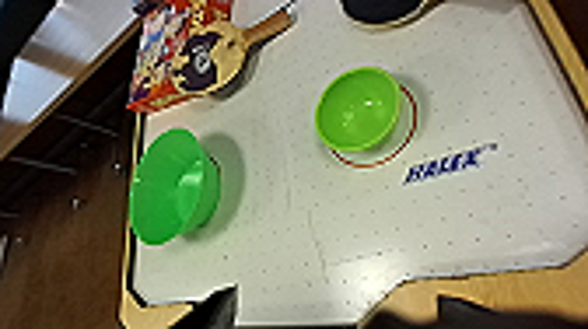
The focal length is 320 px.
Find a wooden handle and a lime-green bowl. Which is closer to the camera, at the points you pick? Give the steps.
Wooden handle: at (278, 22), depth ≈ 56.4 cm
Lime-green bowl: at (358, 110), depth ≈ 43.3 cm
Depths: 43.3 < 56.4
Closer: lime-green bowl
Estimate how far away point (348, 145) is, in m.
0.42
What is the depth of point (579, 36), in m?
0.30
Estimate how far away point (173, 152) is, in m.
0.62
